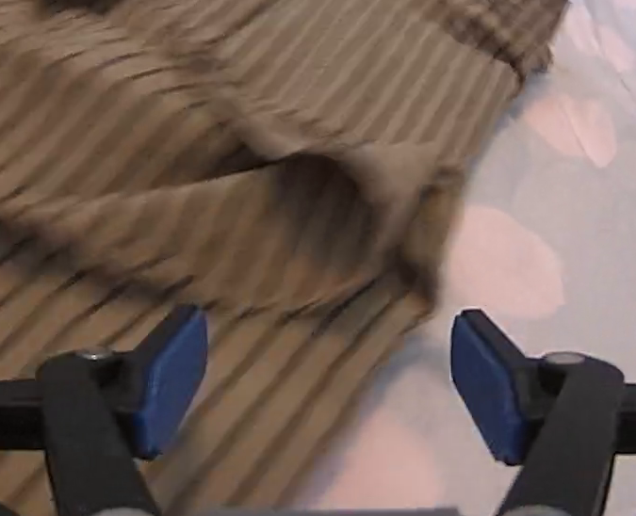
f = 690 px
Prompt: Find the distance between the surface at (583, 63) and the camera.
Response: 47.5 cm.

Prompt: Compare the surface at (365, 111) with the surface at (14, 475): which one is closer to the camera?
Response: The surface at (14, 475).

Prompt: Estimate depth: the surface at (92, 398).
Response: 8.4 cm.

Prompt: Give me the range from the camera to the surface at (187, 457).
Response: 19.3 cm.

Prompt: Distance from camera: which is greater, the surface at (167, 304) or the surface at (557, 441)?
Response: The surface at (167, 304).

Prompt: Estimate the true distance between the surface at (167, 304) and the surface at (557, 441).
Response: 16.4 cm.

Prompt: How far is the surface at (92, 398) away from the surface at (14, 475)?
Response: 9.9 cm.

